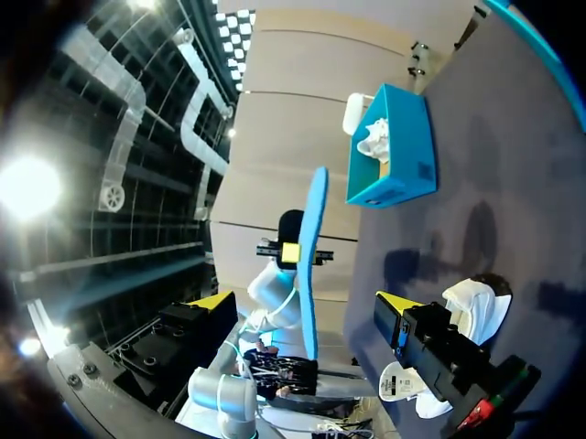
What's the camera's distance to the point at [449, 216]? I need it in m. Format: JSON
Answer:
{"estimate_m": 0.338}
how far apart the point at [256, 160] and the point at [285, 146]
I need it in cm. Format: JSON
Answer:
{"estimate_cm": 32.3}
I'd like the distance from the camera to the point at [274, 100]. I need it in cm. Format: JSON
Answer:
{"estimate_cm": 166.8}
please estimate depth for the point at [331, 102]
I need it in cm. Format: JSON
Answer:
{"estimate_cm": 168.5}
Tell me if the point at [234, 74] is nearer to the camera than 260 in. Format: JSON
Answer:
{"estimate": true}
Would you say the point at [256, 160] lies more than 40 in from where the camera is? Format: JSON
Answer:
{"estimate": true}
